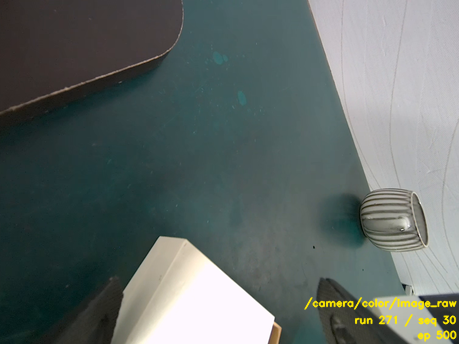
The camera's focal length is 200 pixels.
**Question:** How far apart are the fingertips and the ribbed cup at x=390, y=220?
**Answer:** 33.1 cm

